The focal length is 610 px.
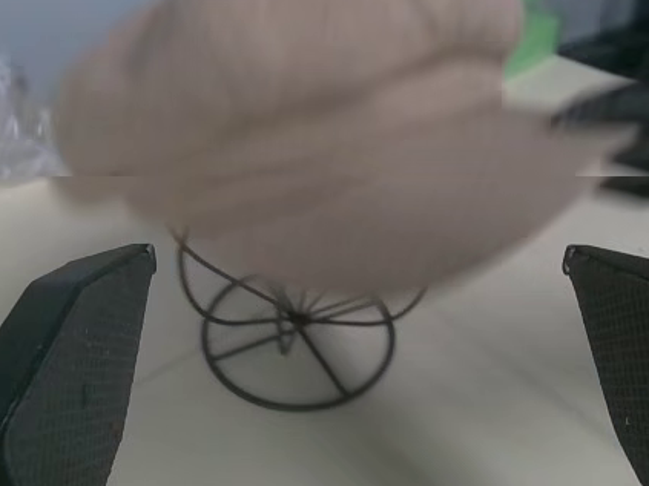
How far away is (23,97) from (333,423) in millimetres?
352

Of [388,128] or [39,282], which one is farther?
[388,128]

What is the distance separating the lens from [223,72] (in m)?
0.173

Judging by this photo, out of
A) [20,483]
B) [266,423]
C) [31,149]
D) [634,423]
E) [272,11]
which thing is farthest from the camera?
[31,149]

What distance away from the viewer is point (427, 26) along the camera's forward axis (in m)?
0.180

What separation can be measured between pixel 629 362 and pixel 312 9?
0.129 m

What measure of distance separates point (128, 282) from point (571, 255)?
0.240 ft

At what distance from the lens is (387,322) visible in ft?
1.290

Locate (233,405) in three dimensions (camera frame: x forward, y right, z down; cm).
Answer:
(34.4, -5.1, 9.2)

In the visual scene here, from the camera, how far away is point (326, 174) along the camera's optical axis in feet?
0.595

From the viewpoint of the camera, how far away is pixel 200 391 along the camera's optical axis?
0.350 m

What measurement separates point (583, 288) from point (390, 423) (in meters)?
0.258

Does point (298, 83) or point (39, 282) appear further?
point (298, 83)

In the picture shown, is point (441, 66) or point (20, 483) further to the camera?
point (441, 66)

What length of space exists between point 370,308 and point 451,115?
0.232m

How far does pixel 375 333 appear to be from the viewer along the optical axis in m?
0.391

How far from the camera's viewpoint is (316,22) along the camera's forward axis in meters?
0.172

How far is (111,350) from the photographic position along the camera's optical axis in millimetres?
83

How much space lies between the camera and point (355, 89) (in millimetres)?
179

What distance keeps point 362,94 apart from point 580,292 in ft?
0.326

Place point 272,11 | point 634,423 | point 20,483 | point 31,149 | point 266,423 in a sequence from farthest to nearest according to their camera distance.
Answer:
point 31,149
point 266,423
point 272,11
point 634,423
point 20,483

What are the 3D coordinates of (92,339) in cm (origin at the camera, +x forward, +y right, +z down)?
(7.6, -2.9, 1.2)

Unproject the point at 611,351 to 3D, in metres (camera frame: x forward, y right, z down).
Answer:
(0.092, 0.043, 0.016)
